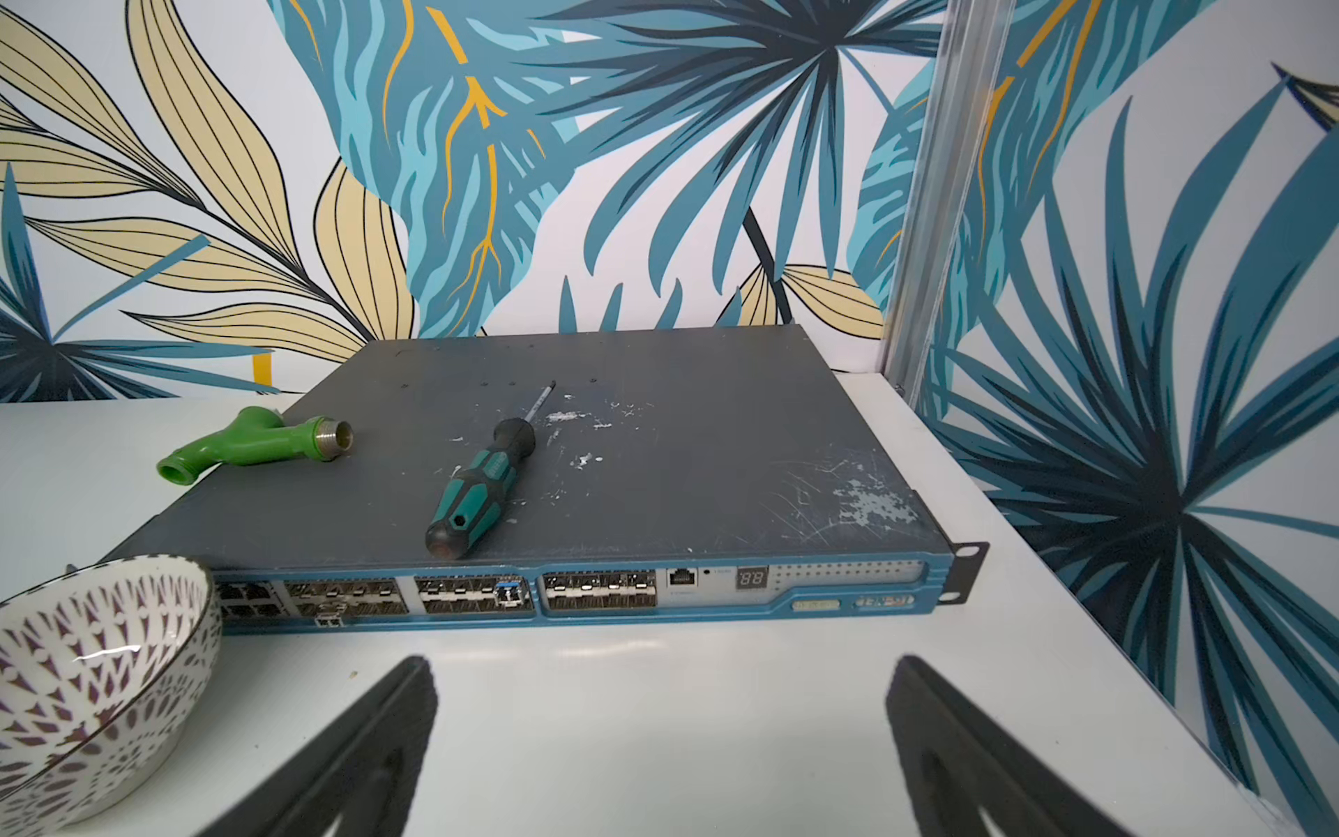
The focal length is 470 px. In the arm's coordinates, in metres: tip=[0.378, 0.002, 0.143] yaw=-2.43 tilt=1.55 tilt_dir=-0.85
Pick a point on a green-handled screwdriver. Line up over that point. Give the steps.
Green-handled screwdriver: at (467, 515)
Spot straight below the gripper: below the picture
Error right in the picture ≈ -0.097 m
Error up in the picture ≈ 0.120 m
Picture right, in the arm's axes = (cos(yaw), sin(yaw)) = (cos(-2.43), sin(-2.43)) = (-0.757, -0.653)
Picture up, in the arm's axes = (-sin(yaw), cos(yaw)) = (0.653, -0.757)
Move = error right * picture right + error up * picture up = -0.097 * (-0.757, -0.653) + 0.120 * (0.653, -0.757) = (0.152, -0.027) m
New position = tip + move = (0.378, 0.002) + (0.152, -0.027) = (0.530, -0.025) m
Distance to move = sqrt(0.152^2 + (-0.027)^2) = 0.154 m
Lined up before moving (within 0.02 m)? 0.154 >= 0.02, so no
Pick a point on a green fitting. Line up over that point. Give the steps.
Green fitting: at (253, 440)
Spot straight below the gripper: below the picture
Error right in the picture ≈ -0.268 m
Error up in the picture ≈ 0.196 m
Picture right, in the arm's axes = (cos(yaw), sin(yaw)) = (cos(-2.43), sin(-2.43)) = (-0.757, -0.653)
Picture up, in the arm's axes = (-sin(yaw), cos(yaw)) = (0.653, -0.757)
Move = error right * picture right + error up * picture up = -0.268 * (-0.757, -0.653) + 0.196 * (0.653, -0.757) = (0.331, 0.027) m
New position = tip + move = (0.378, 0.002) + (0.331, 0.027) = (0.709, 0.029) m
Distance to move = sqrt(0.331^2 + 0.027^2) = 0.332 m
Lined up before moving (within 0.02 m)? 0.332 >= 0.02, so no
